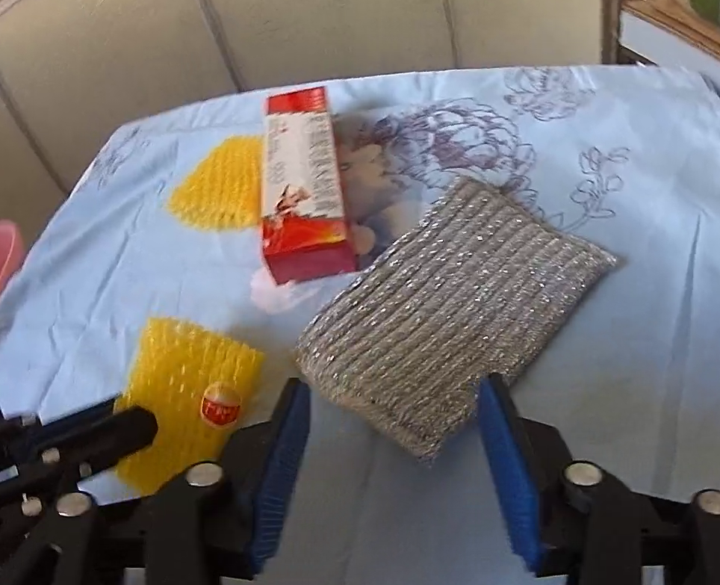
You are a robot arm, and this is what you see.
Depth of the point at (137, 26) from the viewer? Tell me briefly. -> I'd say 583 mm.
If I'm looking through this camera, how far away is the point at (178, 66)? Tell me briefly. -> The point at (178, 66) sits about 654 mm away.
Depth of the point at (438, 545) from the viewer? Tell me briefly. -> 133 mm, roughly.
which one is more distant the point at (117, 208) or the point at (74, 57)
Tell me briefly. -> Probably the point at (74, 57).
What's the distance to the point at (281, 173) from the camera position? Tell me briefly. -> I'd estimate 230 mm.
